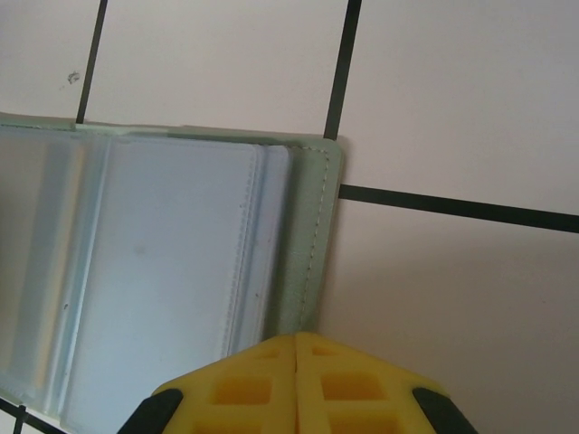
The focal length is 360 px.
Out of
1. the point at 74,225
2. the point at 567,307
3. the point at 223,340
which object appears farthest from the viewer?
the point at 74,225

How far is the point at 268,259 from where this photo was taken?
97 mm

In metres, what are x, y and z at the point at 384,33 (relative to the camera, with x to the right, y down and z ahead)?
(0.026, -0.051, 0.097)

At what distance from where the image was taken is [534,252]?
0.08 metres

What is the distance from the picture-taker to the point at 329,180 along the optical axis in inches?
3.83

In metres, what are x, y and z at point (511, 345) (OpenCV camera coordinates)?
(0.051, 0.029, 0.081)

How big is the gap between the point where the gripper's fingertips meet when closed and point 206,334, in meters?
0.03

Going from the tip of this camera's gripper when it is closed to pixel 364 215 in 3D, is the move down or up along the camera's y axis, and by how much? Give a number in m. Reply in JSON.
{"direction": "up", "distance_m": 0.036}

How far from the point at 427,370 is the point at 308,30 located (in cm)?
9.9

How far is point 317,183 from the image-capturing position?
0.320 ft

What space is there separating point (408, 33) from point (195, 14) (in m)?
0.07

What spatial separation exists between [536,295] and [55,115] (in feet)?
0.56

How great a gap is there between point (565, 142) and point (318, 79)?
2.48 inches

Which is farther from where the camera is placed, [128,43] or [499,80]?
[128,43]

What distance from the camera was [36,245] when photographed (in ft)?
0.43

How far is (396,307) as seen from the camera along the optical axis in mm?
90

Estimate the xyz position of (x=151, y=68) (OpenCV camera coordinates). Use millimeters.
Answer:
(-49, -54, 125)

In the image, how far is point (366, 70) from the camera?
3.85 inches

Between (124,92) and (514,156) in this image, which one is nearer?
(514,156)

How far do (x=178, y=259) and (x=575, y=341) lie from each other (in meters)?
0.10

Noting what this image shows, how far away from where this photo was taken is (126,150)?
11.8cm

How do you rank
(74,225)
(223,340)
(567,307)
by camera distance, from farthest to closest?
(74,225) → (223,340) → (567,307)

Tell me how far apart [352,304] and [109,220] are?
83 mm

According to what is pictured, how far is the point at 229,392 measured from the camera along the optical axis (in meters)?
0.07

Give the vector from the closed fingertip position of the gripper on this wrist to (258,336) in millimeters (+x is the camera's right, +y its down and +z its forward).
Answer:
(-10, -3, 4)

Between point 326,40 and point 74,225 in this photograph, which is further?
point 74,225

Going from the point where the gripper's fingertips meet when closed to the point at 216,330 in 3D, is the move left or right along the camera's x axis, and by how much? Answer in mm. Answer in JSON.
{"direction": "left", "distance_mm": 22}
